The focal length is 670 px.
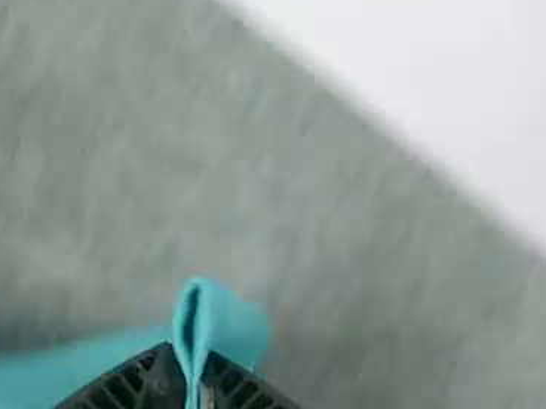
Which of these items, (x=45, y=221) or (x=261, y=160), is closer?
(x=45, y=221)

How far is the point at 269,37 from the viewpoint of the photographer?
0.334 metres

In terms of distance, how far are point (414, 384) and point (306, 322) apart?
0.058 metres

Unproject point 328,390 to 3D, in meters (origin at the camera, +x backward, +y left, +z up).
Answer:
(-0.282, -0.024, -0.079)

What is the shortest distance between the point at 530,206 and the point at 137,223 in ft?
0.667

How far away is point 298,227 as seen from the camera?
304 millimetres

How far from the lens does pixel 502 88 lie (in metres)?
0.320

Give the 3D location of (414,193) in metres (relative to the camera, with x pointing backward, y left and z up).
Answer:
(-0.336, -0.070, 0.005)

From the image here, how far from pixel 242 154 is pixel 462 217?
11.8 centimetres

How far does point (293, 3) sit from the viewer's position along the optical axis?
332 millimetres

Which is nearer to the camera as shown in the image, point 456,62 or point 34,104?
point 34,104

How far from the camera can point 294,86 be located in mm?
330

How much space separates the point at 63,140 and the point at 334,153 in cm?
12.7

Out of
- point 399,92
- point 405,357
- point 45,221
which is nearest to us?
point 45,221

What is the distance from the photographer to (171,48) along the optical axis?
0.312 m

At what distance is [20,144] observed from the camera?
10.56 inches

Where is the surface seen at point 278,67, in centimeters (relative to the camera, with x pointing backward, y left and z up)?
(-33.1, -0.2, 6.6)

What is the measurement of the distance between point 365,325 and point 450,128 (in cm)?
11.2

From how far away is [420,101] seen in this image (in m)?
0.341

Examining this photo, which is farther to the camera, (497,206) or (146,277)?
(497,206)

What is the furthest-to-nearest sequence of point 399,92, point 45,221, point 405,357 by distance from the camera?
point 399,92 > point 405,357 > point 45,221

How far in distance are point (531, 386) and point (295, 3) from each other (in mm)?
216

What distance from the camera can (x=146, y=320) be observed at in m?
0.262
